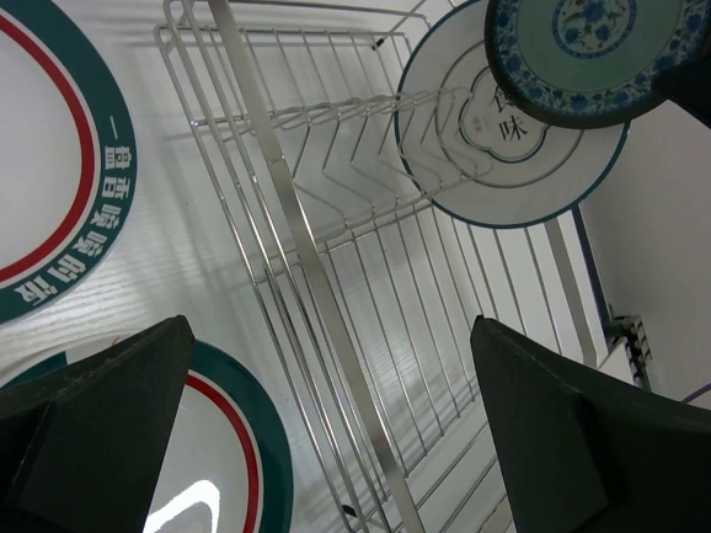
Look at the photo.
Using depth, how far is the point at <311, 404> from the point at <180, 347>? Roughly 0.233m.
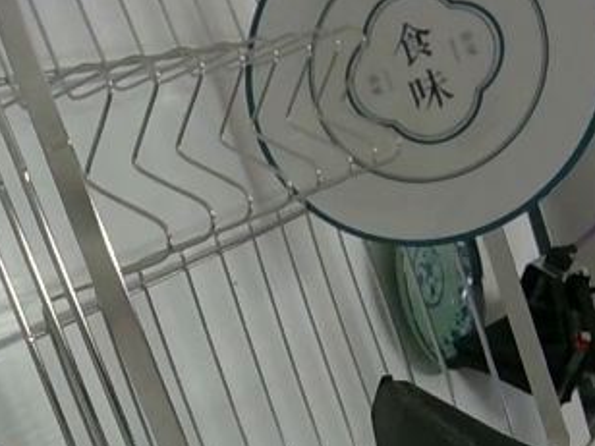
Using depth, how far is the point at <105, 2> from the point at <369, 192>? Roughly 0.188m.
